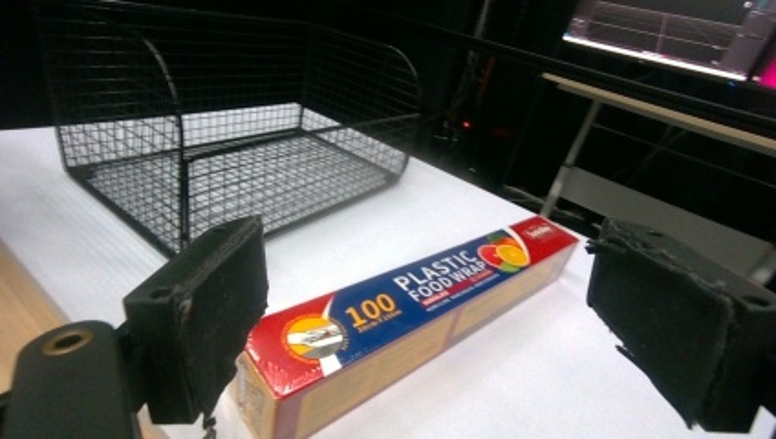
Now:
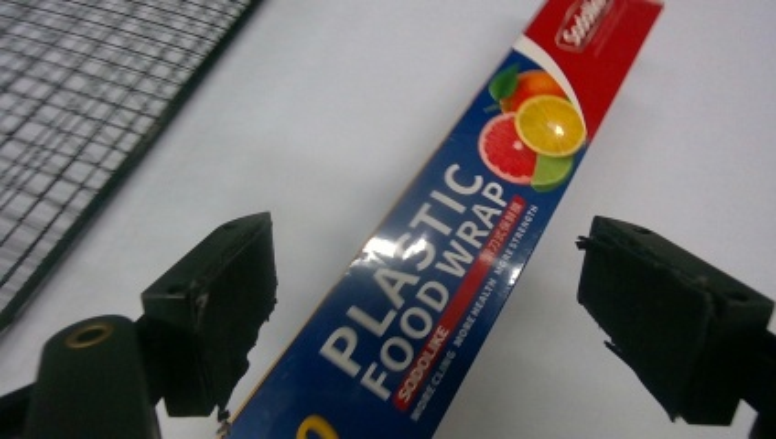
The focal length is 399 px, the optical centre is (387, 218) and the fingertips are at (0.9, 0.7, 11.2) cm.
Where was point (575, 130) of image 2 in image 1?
[523, 259]
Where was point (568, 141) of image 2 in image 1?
[519, 261]
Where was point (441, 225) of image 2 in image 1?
[454, 265]
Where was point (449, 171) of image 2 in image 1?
[462, 252]
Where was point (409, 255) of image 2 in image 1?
[438, 268]
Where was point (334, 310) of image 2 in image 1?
[401, 270]
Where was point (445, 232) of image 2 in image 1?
[455, 267]
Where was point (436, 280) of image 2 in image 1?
[447, 278]
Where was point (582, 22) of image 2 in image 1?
[537, 231]
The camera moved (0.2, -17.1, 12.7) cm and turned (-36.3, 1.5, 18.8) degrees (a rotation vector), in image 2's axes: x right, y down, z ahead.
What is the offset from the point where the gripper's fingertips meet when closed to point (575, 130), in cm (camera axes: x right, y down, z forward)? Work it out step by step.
Match in image 1: (523, 259)
Lens distortion: small
With the camera's turn undone = (523, 259) rotated by (36.3, -1.5, -18.8) degrees = (496, -69)
Shift in y = -69 - 130 = -199 px
Pixels from centre = -69 - 218 = -287 px
Depth = (focal length × move down - pixels from centre × move ahead) / shift = (399 × (-17.1) - (-287) × 12.7) / (-199) = (-6822.9 - (-3644.9)) / (-199) = -3178 / (-199) = 16.0 cm
Right of the camera = (x - centre x) × depth / focal length = (575 - 387) × 16.0 / 399 = 7.5 cm
Down from the camera = (y - centre y) × depth / focal length = (130 - 218) × 16.0 / 399 = -3.5 cm
From the fingertips = (right, down, depth) - fingertips = (7.5, -3.5, 16.0) - (0.9, 0.7, 11.2) = (6.6, -4.2, 4.8) cm
Between the fingers? no
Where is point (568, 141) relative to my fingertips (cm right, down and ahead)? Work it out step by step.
Match in image 1: (519, 261)
Lens distortion: small
With the camera's turn undone = (519, 261) rotated by (36.3, -1.5, -18.8) degrees = (492, -64)
Shift in y = -64 - 141 = -205 px
Pixels from centre = -64 - 218 = -282 px
Depth = (focal length × move down - pixels from centre × move ahead) / shift = (399 × (-17.1) - (-282) × 12.7) / (-205) = (-6822.9 - (-3581.4)) / (-205) = -3241.5 / (-205) = 15.8 cm
Right of the camera = (x - centre x) × depth / focal length = (568 - 387) × 15.8 / 399 = 7.2 cm
Down from the camera = (y - centre y) × depth / focal length = (141 - 218) × 15.8 / 399 = -3.0 cm
From the fingertips = (right, down, depth) - fingertips = (7.2, -3.0, 15.8) - (0.9, 0.7, 11.2) = (6.3, -3.7, 4.6) cm
Between the fingers? no
